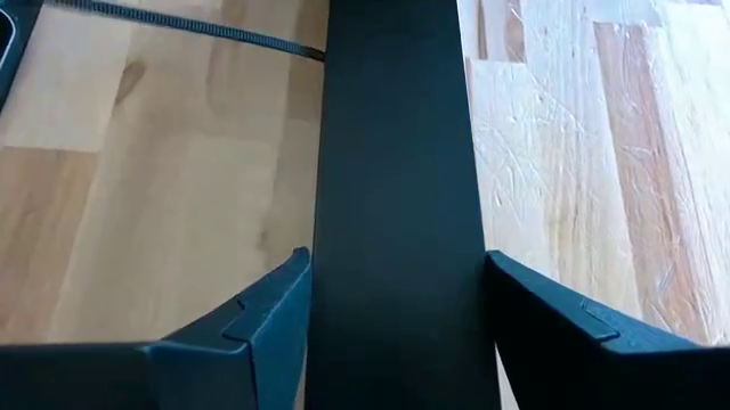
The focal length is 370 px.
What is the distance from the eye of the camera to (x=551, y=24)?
0.221 meters

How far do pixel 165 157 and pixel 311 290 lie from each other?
0.431 feet

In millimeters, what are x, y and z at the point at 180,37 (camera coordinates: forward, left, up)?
(204, 102, 94)

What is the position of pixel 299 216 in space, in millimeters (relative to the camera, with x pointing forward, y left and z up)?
(178, 31, -5)

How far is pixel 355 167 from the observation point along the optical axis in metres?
0.111

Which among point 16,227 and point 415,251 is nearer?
point 415,251

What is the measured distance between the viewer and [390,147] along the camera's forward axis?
0.374 ft

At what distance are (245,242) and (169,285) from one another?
38 mm

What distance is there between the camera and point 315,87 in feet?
0.654

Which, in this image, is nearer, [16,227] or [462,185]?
[462,185]

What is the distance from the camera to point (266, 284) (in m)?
0.081

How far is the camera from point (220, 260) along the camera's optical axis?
0.557 feet

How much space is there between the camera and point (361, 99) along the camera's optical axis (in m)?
0.124

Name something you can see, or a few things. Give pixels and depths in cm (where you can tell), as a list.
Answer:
- channel (392, 195): 10.6 cm
- thin ribbed zip tie (195, 27)

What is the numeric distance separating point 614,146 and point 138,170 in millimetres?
247

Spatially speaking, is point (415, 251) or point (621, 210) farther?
point (621, 210)

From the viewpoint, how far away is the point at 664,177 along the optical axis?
0.194 m

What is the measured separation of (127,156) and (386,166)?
5.66 inches
